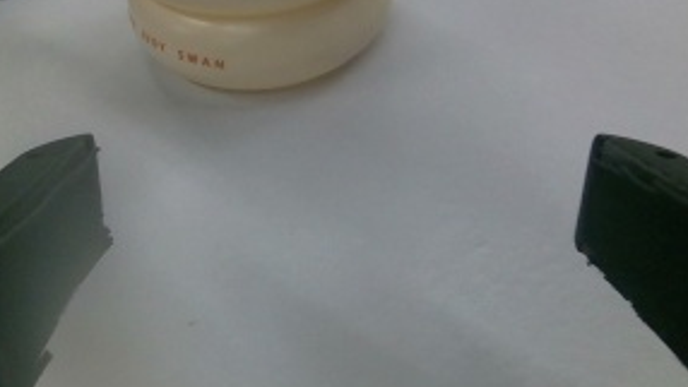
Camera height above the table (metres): 0.129
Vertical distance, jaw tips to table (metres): 0.042
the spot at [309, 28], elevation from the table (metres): 0.028
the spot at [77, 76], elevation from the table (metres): 0.000
